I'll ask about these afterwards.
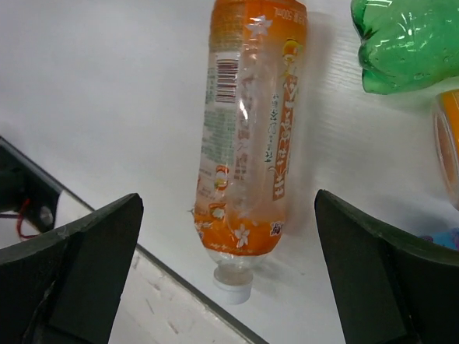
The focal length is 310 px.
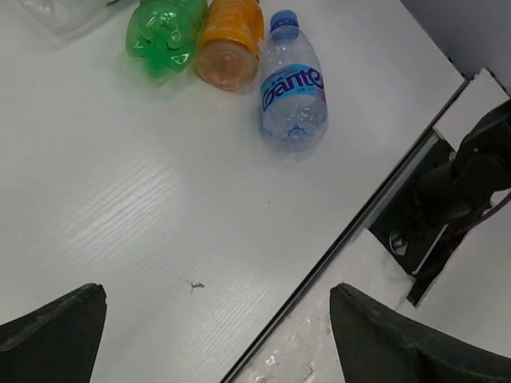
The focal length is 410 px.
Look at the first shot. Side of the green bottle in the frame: right.
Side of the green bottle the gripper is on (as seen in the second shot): right
